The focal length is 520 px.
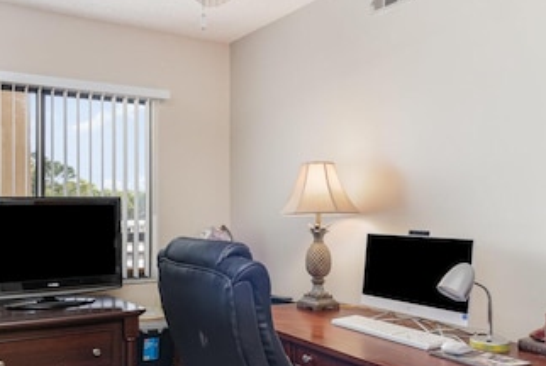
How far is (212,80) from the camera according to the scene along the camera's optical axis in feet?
12.6

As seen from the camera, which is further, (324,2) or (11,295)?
(324,2)

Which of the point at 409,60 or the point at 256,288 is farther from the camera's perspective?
the point at 409,60

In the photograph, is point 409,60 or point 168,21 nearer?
point 409,60

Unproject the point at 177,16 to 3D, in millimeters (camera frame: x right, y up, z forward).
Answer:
(-612, 1039, 3294)

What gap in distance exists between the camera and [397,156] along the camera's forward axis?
2740 mm

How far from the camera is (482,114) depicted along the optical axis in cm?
242

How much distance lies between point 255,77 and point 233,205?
2.99 ft

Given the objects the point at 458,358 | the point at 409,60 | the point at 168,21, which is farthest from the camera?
the point at 168,21

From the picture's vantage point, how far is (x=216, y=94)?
12.6ft

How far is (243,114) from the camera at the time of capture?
376cm

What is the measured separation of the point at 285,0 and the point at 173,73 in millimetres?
913

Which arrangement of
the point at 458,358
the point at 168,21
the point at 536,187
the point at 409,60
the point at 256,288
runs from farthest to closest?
the point at 168,21 → the point at 409,60 → the point at 536,187 → the point at 458,358 → the point at 256,288

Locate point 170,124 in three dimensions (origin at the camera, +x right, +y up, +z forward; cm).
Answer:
(-72, 40, 359)

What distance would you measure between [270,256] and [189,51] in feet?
5.05

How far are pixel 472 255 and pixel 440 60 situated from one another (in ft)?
2.95

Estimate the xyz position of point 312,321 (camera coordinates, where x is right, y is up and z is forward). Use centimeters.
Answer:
(17, -64, 247)

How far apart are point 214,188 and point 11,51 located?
1628 millimetres

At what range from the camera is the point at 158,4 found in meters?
3.09

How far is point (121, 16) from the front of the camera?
3.23m

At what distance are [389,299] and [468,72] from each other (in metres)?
1.03

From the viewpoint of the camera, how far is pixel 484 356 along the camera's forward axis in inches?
75.6

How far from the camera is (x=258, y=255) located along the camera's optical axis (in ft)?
11.7
